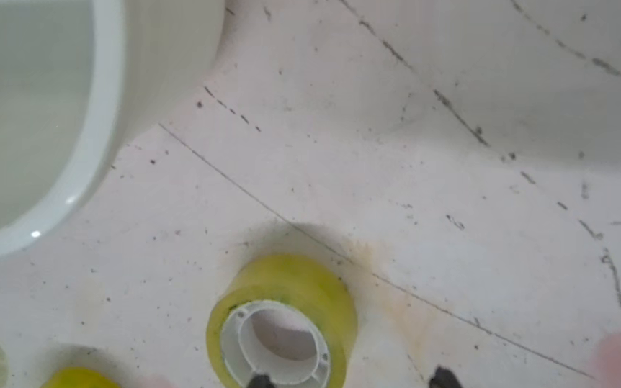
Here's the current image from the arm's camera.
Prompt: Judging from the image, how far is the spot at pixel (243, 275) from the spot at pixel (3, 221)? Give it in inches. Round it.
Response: 3 in

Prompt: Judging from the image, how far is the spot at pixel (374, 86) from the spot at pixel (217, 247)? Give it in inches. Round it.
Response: 3 in

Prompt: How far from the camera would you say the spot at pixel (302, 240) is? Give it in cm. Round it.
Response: 16 cm

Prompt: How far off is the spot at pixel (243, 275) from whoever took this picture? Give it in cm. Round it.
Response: 16 cm

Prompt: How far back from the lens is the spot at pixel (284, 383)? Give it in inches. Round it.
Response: 7 in

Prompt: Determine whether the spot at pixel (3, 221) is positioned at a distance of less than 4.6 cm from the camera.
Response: nope

